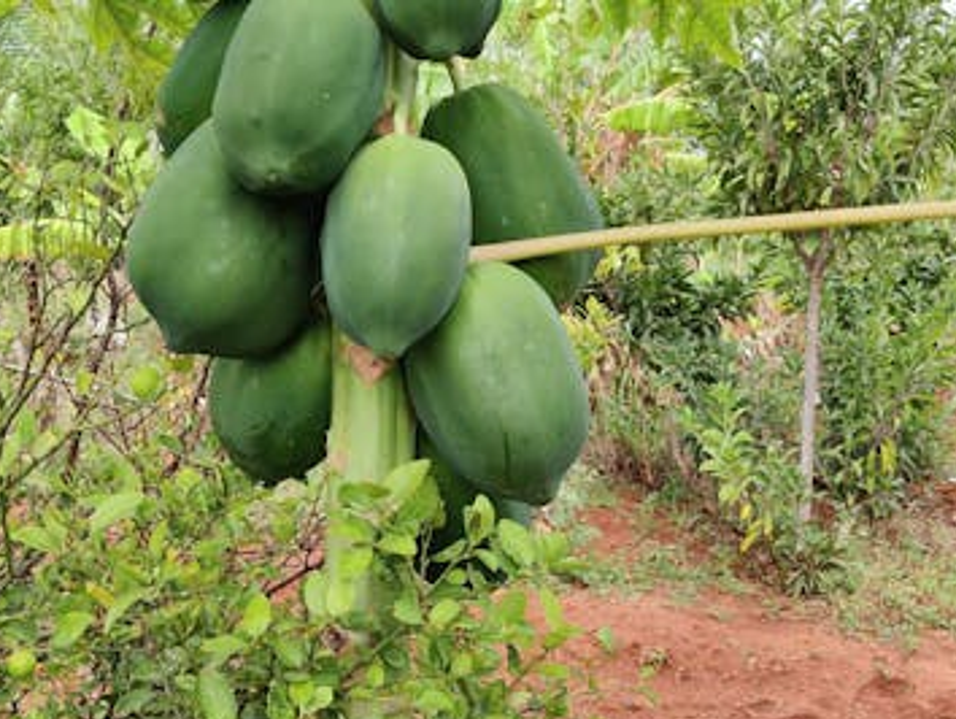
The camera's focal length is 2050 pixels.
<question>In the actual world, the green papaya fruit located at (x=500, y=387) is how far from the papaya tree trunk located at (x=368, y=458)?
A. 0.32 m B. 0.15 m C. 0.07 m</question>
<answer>B</answer>
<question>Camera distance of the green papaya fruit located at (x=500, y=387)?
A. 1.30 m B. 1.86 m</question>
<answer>B</answer>
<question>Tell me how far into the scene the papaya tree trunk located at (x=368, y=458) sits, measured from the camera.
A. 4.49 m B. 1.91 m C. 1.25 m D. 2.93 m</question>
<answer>B</answer>
